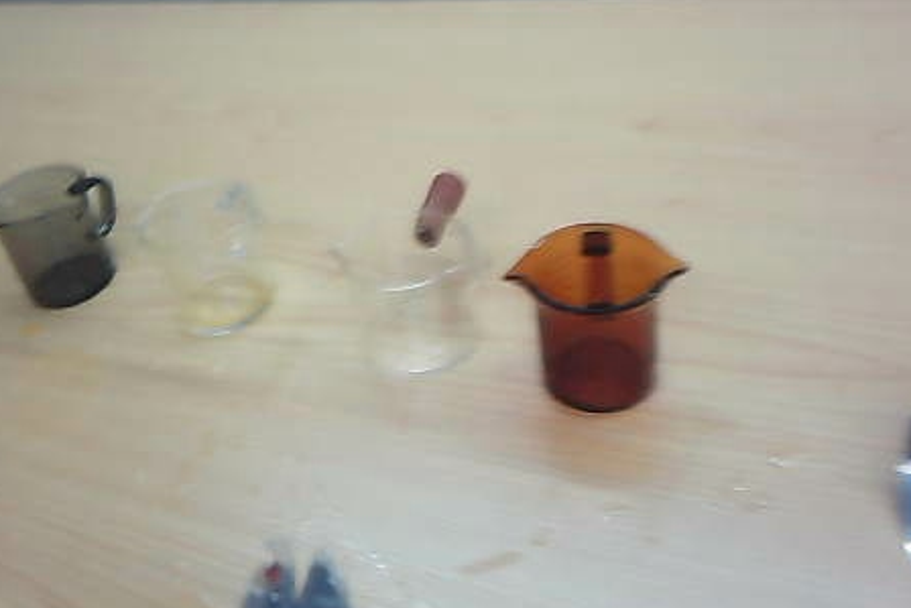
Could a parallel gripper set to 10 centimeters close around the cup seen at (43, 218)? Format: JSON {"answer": true}
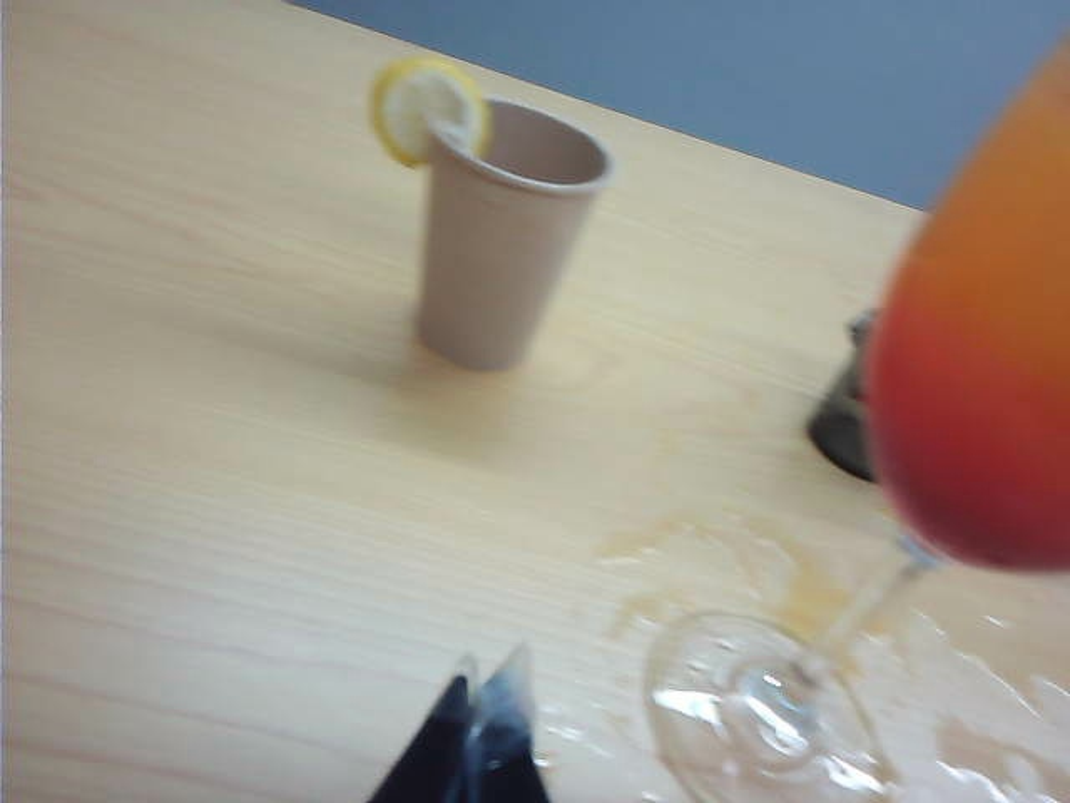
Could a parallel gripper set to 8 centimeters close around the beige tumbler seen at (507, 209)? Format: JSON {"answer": true}
